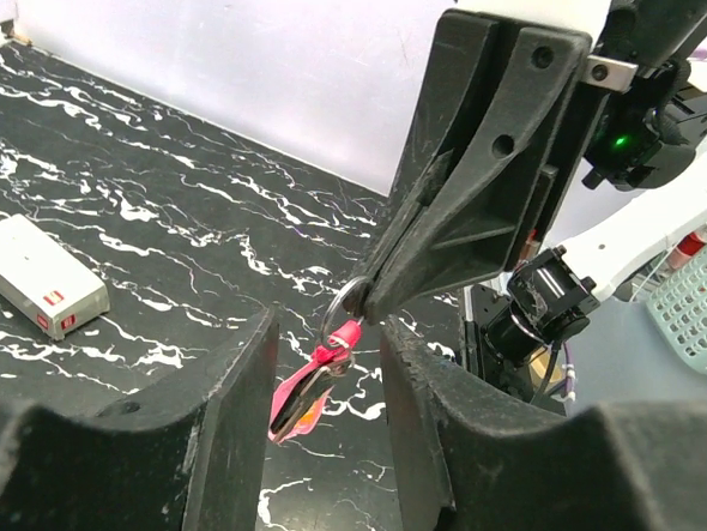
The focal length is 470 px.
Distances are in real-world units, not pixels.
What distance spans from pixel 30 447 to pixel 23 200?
0.539m

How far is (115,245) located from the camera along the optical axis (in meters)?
0.474

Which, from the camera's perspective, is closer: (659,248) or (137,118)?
(659,248)

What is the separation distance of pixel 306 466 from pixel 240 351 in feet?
1.072

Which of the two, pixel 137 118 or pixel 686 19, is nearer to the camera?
pixel 686 19

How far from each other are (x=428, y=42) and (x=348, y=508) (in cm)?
57.0

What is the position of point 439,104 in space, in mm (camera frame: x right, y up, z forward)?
(34, 63, 187)

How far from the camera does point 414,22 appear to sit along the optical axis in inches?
24.56

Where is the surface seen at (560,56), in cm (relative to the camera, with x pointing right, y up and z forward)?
(7.2, 7.2, 16.5)

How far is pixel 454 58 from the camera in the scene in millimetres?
183

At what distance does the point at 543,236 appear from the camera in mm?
218

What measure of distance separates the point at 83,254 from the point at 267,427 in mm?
410

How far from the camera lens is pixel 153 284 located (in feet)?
1.509

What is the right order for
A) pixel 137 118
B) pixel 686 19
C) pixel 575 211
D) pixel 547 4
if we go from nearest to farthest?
pixel 547 4
pixel 686 19
pixel 137 118
pixel 575 211

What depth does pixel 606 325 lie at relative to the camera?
742 millimetres

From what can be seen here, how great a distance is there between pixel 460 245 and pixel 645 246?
362 millimetres

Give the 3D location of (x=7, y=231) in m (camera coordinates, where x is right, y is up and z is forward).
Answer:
(-0.301, 0.029, 0.393)

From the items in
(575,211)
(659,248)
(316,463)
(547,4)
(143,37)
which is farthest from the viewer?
(575,211)

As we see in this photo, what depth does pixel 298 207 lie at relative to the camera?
63.8cm

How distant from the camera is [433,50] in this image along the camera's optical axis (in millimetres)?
187

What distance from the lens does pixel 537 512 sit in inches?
1.72

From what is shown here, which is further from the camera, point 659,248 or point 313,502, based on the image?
point 659,248

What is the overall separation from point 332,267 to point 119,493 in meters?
0.536
